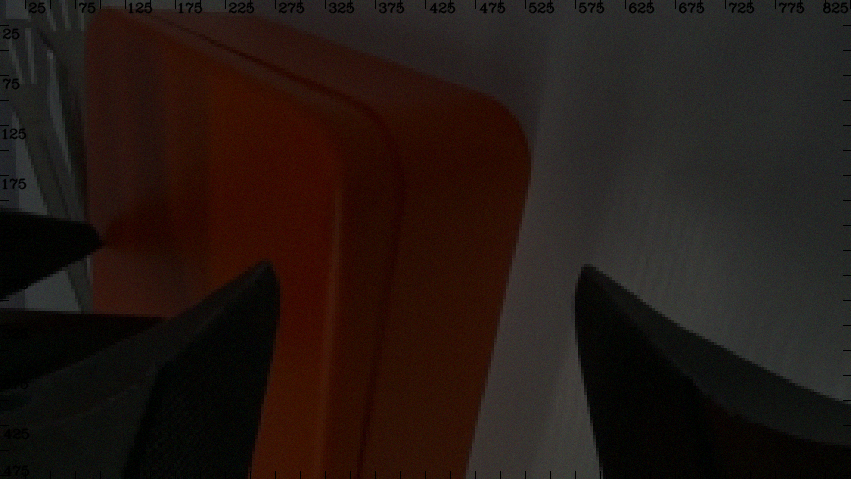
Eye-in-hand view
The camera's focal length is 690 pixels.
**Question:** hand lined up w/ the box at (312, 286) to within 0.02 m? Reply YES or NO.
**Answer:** NO

